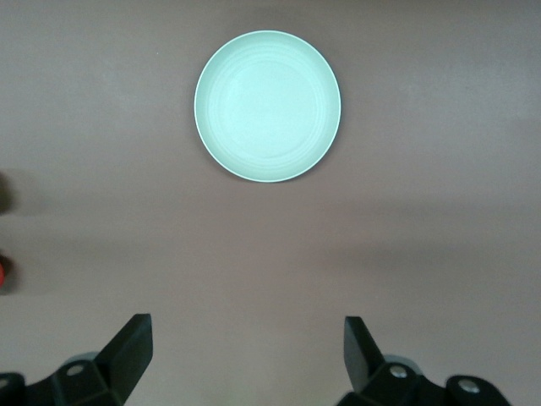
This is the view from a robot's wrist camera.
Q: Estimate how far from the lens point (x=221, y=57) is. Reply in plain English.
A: In camera coordinates, point (x=221, y=57) has a depth of 19.5 inches.
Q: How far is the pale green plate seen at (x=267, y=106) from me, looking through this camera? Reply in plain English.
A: The pale green plate seen at (x=267, y=106) appears at a camera distance of 20.5 inches.
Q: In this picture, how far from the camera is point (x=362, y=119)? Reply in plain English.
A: Point (x=362, y=119) appears at a camera distance of 20.8 inches.
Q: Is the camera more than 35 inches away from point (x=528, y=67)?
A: no
